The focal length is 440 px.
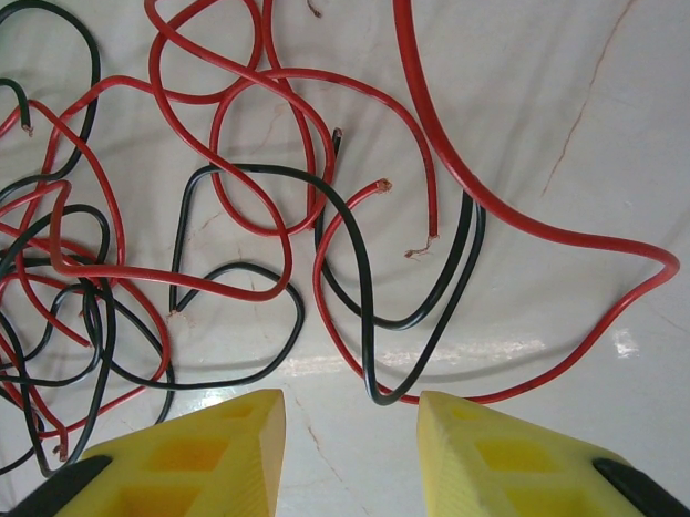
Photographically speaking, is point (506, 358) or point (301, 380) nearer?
point (506, 358)

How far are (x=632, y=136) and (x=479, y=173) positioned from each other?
49 mm

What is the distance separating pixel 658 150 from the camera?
13.9 centimetres

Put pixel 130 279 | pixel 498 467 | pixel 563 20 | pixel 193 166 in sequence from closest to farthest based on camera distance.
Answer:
1. pixel 498 467
2. pixel 563 20
3. pixel 193 166
4. pixel 130 279

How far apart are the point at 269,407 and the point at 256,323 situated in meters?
0.117

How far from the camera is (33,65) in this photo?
0.630 ft

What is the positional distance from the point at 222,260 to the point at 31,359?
0.459 feet

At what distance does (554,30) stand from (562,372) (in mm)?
119

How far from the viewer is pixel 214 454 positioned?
0.075m

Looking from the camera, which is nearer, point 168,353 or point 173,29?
point 173,29

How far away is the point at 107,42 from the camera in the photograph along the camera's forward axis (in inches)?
7.07

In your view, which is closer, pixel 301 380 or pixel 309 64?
pixel 309 64

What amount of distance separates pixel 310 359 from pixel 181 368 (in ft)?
0.227

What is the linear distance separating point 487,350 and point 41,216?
0.217 metres

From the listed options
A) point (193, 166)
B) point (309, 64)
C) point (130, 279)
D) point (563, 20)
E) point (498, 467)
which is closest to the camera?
point (498, 467)

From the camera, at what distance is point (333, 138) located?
0.538ft

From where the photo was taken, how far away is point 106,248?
0.666 feet

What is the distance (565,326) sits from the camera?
161 mm

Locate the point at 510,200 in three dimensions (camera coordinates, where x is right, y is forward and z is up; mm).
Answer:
(59, 155, 21)

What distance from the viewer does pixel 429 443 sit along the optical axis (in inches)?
3.24

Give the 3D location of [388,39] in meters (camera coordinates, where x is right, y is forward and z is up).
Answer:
(0.015, 0.151, 0.077)

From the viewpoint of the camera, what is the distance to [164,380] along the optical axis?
8.57 inches

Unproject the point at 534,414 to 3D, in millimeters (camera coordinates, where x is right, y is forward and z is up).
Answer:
(75, 172, -62)
